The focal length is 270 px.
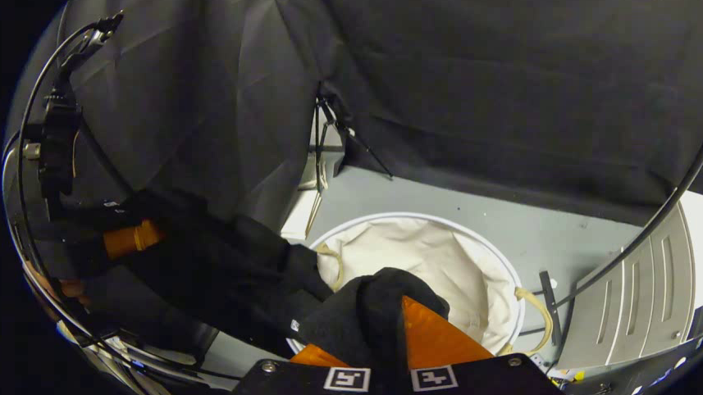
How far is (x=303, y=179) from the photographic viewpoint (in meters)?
1.112

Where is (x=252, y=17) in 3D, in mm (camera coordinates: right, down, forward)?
(-386, -705, 674)

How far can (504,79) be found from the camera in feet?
1.986

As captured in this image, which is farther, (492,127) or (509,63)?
(492,127)

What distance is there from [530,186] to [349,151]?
72.7 centimetres

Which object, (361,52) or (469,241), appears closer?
(469,241)

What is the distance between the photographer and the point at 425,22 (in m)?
0.599

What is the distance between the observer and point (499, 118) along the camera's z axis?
2.309ft

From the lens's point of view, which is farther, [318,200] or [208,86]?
[318,200]

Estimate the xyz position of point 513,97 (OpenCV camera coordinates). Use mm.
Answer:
(484, -342, 630)

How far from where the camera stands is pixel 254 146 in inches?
37.03

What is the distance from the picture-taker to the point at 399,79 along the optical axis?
791 mm

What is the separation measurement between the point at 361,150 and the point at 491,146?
49.3 centimetres

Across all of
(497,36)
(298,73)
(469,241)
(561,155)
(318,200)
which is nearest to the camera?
(469,241)

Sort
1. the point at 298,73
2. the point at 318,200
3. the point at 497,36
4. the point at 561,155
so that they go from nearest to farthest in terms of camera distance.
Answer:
the point at 497,36, the point at 561,155, the point at 298,73, the point at 318,200

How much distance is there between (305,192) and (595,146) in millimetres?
1171

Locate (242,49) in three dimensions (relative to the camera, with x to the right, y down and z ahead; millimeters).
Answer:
(-408, -573, 730)

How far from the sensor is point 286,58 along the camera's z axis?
0.813 meters

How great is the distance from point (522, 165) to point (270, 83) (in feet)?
3.174

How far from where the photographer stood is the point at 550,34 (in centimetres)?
42.2

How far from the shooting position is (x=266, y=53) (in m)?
0.775

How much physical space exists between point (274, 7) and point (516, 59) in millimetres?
858

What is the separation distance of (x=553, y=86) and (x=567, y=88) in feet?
0.157
